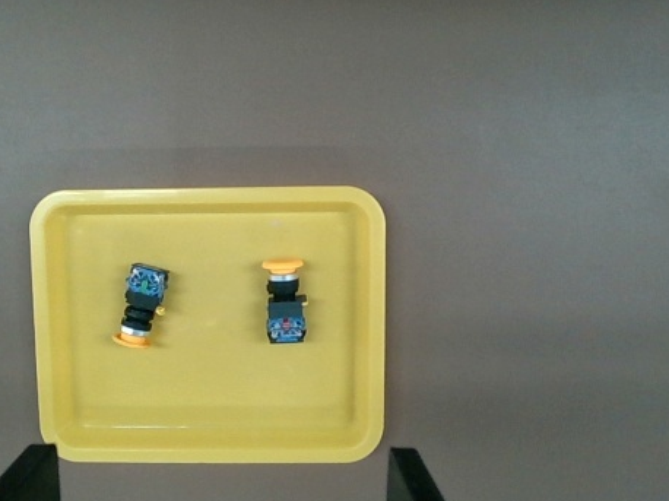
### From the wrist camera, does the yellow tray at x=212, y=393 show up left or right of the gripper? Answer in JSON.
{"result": "left"}

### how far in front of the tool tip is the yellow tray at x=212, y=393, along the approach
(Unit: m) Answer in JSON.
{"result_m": 0.391}

